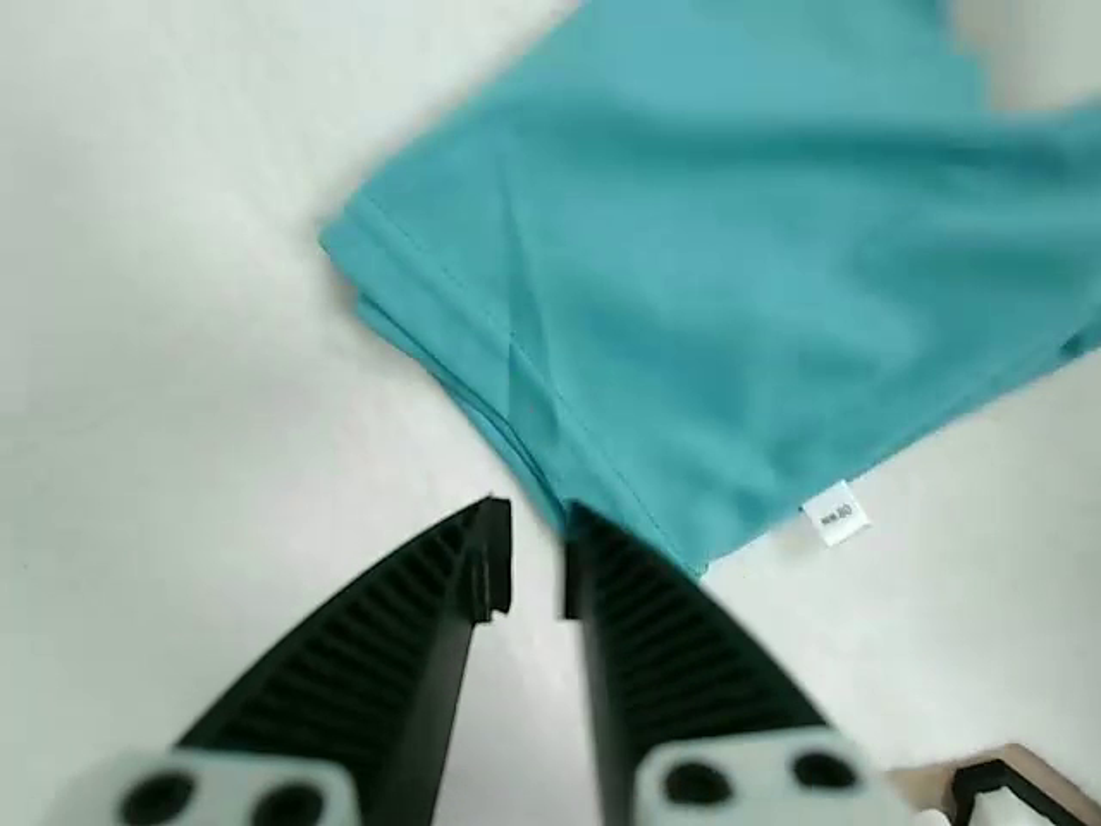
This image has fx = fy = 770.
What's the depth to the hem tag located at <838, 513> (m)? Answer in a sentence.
Looking through the camera, the hem tag located at <838, 513> is about 0.225 metres away.
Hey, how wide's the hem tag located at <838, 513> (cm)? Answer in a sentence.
Measured across, the hem tag located at <838, 513> comes to 1.4 centimetres.
